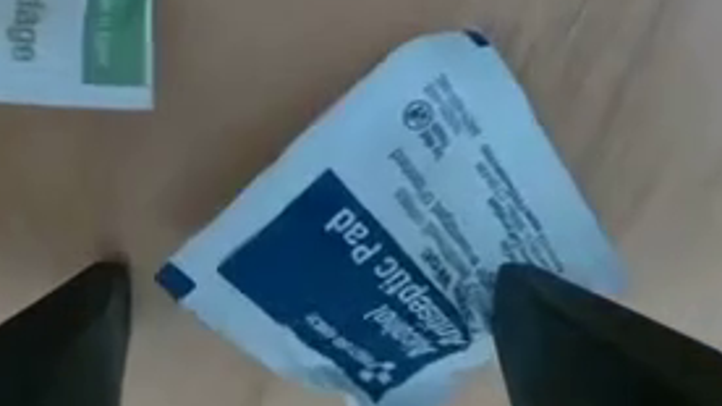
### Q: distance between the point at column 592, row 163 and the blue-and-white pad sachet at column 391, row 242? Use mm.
26 mm

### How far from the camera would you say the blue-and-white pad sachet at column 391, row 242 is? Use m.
0.097 m

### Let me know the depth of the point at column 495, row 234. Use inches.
4.0 in

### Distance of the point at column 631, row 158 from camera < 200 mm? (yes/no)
yes

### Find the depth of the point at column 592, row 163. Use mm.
103 mm

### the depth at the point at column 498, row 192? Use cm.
10.0 cm

